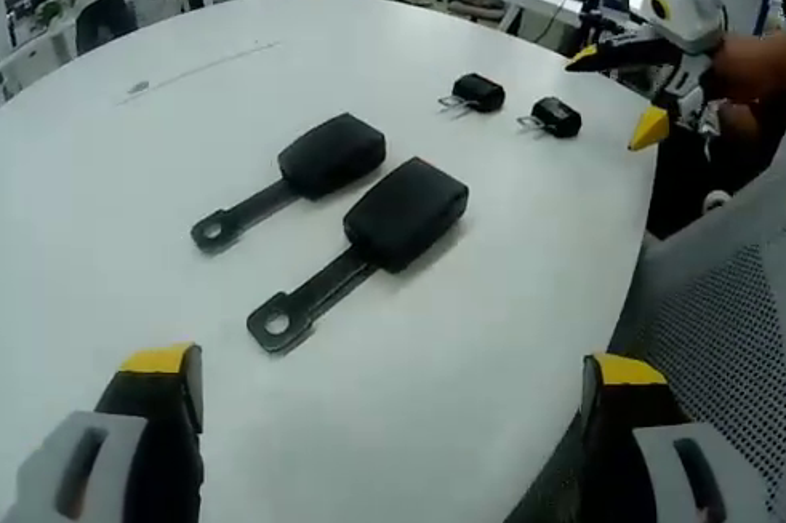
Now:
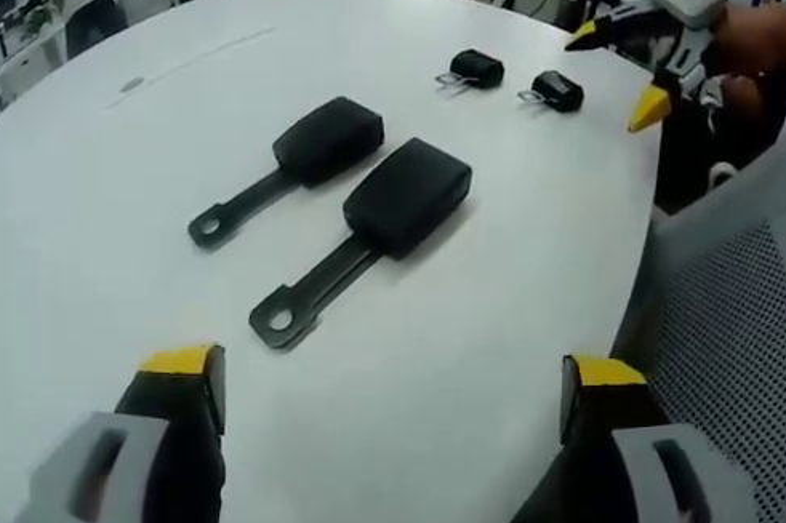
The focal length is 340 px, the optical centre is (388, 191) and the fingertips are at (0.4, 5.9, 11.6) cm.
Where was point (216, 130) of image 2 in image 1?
[222, 138]
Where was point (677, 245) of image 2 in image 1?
[667, 268]
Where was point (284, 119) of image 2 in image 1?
[289, 132]
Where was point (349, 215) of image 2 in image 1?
[349, 228]
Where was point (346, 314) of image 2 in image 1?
[343, 322]
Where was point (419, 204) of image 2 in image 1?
[417, 221]
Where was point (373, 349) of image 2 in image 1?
[367, 358]
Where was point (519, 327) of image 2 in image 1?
[511, 342]
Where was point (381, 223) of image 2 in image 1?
[380, 237]
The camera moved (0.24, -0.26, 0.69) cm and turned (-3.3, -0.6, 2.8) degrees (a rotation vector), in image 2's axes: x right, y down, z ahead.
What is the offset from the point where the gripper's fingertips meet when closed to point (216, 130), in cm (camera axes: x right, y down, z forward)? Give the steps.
Match in image 1: (222, 138)
Lens distortion: too large to triangulate
Depth ≈ 26.3 cm
Right of the camera ≈ -14.8 cm
Down from the camera ≈ -5.3 cm
From the fingertips = (right, down, depth) - fingertips = (-14.8, -5.3, 26.3) - (0.4, 5.9, 11.6) = (-15.2, -11.2, 14.7) cm
Between the fingers? no
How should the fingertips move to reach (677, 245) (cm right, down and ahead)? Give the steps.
Match in image 1: (667, 268)
Lens distortion: too large to triangulate
Depth ≈ 17.9 cm
Right of the camera ≈ 21.2 cm
Down from the camera ≈ 3.9 cm
From the fingertips = (right, down, depth) - fingertips = (21.2, 3.9, 17.9) - (0.4, 5.9, 11.6) = (20.8, -2.0, 6.3) cm
Between the fingers? no
